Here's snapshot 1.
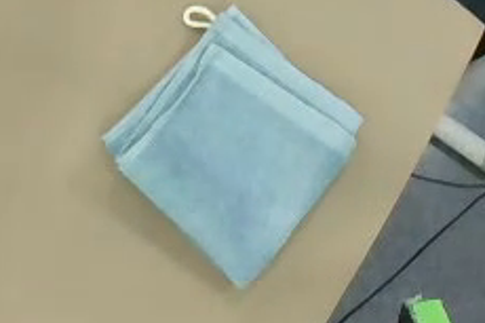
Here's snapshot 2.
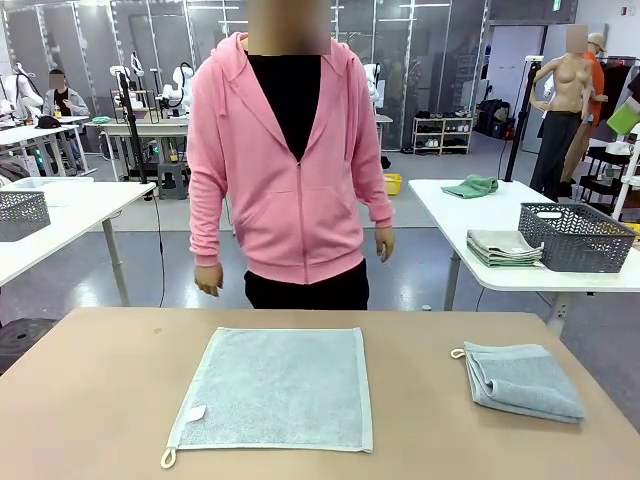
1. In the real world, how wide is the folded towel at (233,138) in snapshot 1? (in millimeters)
Around 172 millimetres, I'd say.
